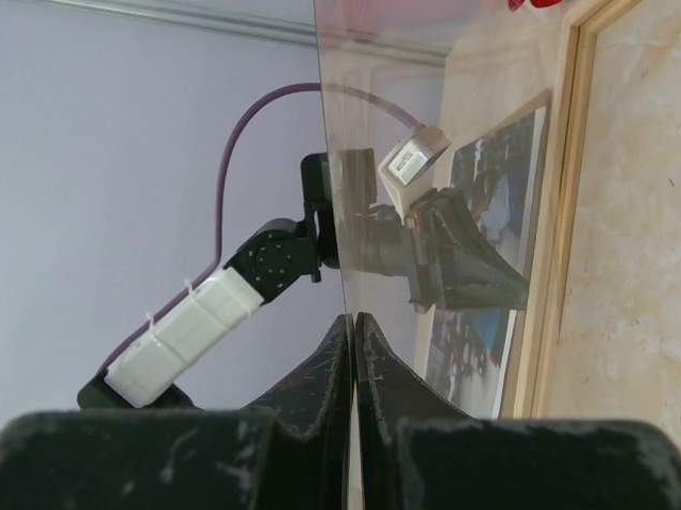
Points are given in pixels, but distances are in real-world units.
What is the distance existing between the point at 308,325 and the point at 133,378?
0.432 m

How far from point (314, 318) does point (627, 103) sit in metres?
0.664

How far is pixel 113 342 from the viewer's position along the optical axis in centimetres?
86.0

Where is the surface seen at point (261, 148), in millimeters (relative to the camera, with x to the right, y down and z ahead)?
(-148, -202, 880)

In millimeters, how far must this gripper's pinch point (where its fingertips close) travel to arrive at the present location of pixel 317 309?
736

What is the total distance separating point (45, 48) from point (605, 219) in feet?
3.167

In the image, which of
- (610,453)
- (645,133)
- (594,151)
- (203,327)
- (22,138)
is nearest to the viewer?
(610,453)

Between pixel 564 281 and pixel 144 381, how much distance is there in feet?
1.338

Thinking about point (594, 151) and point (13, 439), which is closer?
point (13, 439)

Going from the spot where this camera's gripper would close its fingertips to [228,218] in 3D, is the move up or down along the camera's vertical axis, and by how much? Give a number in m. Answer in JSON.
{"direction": "up", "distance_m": 0.090}

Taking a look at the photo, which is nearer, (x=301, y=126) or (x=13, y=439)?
(x=13, y=439)

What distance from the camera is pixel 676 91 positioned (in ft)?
0.846

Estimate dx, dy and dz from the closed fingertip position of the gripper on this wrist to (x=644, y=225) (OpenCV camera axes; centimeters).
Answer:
(18.3, -4.0, 12.4)

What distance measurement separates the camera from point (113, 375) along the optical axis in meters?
0.471

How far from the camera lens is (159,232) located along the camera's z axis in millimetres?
867

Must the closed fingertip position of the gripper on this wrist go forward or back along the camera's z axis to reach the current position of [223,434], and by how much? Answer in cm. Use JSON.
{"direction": "back", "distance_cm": 11.6}

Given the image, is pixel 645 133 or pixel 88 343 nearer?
pixel 645 133

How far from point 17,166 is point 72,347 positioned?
341 millimetres

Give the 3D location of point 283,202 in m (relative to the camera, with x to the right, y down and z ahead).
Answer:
(-0.106, -0.100, 0.881)

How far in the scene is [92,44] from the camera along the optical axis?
0.861 meters

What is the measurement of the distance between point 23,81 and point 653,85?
97.9cm

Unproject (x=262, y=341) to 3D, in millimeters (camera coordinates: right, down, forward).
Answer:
(-145, 163, 874)

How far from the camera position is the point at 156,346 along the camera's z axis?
0.468 meters

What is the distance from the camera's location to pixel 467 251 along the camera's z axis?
15.04 inches

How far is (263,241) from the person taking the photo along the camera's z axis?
1.435 feet

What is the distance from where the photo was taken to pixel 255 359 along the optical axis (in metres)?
0.873

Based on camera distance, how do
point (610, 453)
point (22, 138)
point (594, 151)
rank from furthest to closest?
1. point (22, 138)
2. point (594, 151)
3. point (610, 453)
